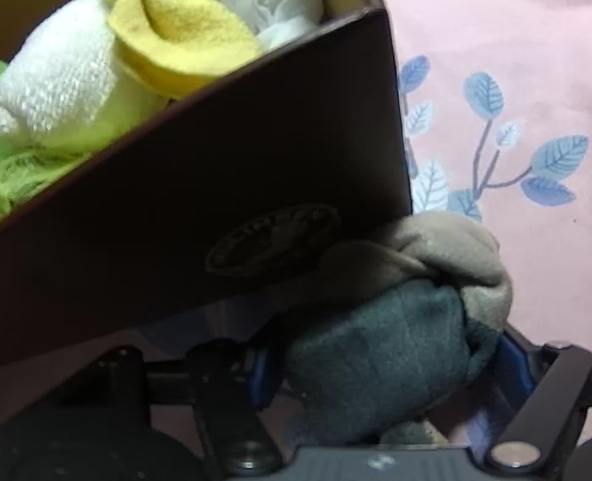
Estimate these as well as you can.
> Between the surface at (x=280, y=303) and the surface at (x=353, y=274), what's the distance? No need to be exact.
About 65 millimetres
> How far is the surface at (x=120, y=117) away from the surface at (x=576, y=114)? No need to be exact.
About 202 millimetres
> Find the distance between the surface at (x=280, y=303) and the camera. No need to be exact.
About 179 millimetres
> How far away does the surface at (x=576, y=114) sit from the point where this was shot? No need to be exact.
About 172 millimetres
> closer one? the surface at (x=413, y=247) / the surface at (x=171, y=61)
The surface at (x=413, y=247)
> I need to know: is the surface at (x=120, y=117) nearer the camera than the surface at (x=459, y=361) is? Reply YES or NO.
NO
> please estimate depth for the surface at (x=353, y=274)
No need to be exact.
About 121 millimetres
